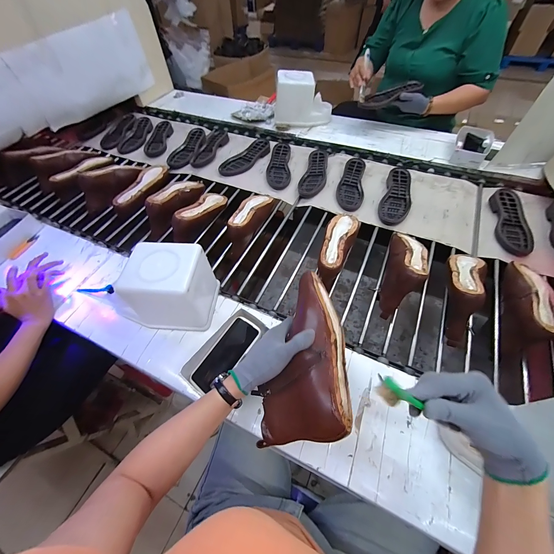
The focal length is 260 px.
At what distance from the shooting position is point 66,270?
752mm

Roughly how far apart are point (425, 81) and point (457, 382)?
4.341 feet

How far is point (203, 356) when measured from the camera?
1.820 ft

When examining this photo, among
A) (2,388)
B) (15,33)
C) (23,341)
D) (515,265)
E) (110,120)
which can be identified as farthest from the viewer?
(110,120)

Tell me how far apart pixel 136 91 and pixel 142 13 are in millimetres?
324

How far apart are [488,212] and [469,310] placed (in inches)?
18.90

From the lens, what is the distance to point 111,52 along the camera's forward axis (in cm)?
118.1

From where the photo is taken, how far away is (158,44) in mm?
1360

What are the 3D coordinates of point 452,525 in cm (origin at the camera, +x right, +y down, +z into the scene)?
(27.5, 39.0, 40.6)

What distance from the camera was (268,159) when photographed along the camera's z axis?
3.505ft

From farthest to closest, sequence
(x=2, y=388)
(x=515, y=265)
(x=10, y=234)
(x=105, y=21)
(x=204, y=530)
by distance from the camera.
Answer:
1. (x=105, y=21)
2. (x=10, y=234)
3. (x=515, y=265)
4. (x=2, y=388)
5. (x=204, y=530)

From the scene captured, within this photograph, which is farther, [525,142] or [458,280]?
[525,142]

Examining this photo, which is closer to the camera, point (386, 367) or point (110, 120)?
point (386, 367)

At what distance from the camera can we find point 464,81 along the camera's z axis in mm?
1025

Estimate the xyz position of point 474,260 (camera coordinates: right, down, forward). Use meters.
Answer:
(0.517, -0.043, 0.677)

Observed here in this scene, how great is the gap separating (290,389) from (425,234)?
26.66 inches

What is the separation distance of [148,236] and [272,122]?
2.591ft

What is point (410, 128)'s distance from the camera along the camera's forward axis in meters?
1.128

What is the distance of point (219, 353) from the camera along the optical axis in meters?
0.575

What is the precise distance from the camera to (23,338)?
23.46 inches

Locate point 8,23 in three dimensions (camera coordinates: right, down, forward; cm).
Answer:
(-95.0, -89.7, 91.7)

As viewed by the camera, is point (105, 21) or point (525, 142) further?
point (105, 21)

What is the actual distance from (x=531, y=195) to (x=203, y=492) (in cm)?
128.4
